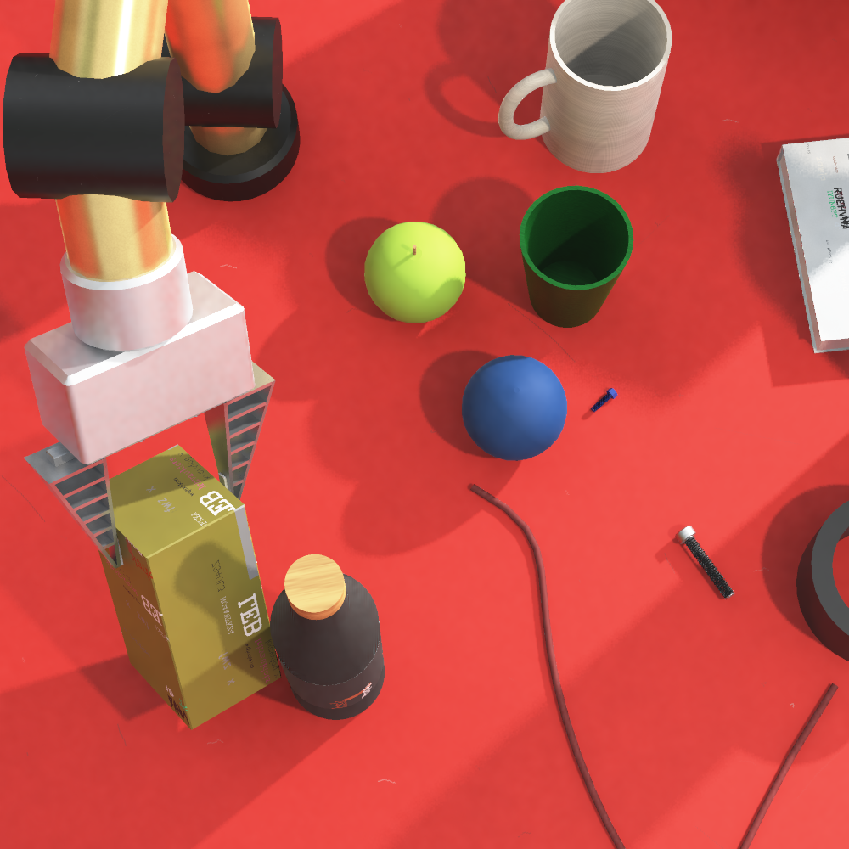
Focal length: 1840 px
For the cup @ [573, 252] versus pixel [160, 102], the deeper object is the cup @ [573, 252].
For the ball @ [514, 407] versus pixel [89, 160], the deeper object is the ball @ [514, 407].
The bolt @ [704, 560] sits 115 cm from the camera.
